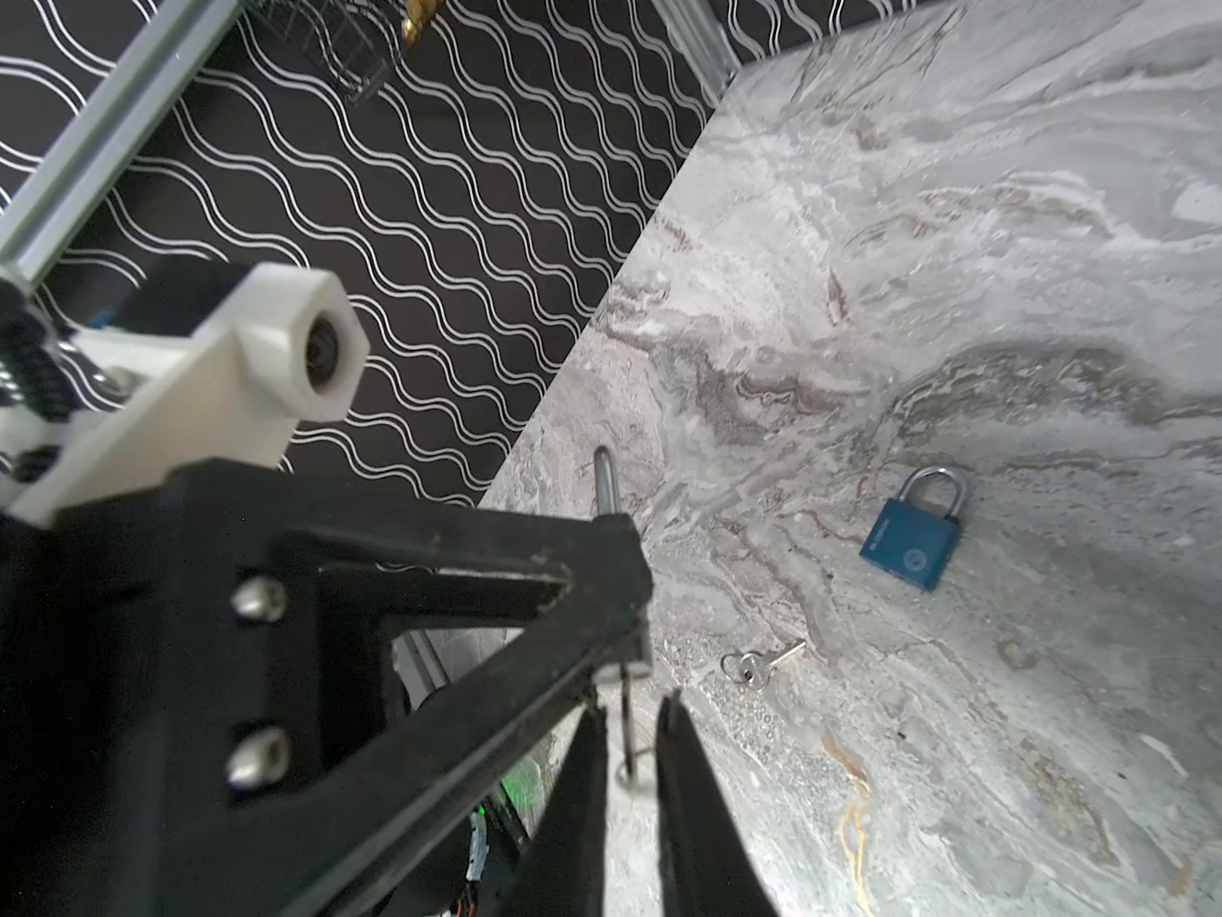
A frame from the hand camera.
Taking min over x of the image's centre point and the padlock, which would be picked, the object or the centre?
The centre.

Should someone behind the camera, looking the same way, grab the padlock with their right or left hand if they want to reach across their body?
Left.

